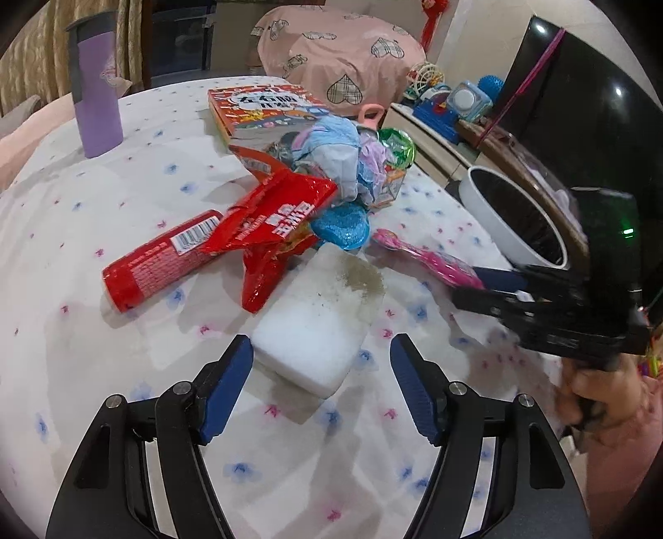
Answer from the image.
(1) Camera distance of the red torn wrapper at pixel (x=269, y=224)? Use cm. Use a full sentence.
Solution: Seen from the camera, the red torn wrapper at pixel (x=269, y=224) lies at a depth of 12.6 cm.
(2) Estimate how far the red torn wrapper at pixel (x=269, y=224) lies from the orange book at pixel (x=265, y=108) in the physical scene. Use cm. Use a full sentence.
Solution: The 3D distance between the orange book at pixel (x=265, y=108) and the red torn wrapper at pixel (x=269, y=224) comes to 23.5 cm.
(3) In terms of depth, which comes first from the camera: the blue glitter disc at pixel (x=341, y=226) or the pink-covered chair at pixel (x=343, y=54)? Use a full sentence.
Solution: When the blue glitter disc at pixel (x=341, y=226) and the pink-covered chair at pixel (x=343, y=54) are compared by distance to the camera, the closer is the blue glitter disc.
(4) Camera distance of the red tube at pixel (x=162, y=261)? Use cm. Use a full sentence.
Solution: The camera is separated from the red tube at pixel (x=162, y=261) by 13.0 cm.
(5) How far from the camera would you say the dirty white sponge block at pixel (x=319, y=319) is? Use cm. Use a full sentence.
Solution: From where the picture was taken, the dirty white sponge block at pixel (x=319, y=319) is about 12.6 cm away.
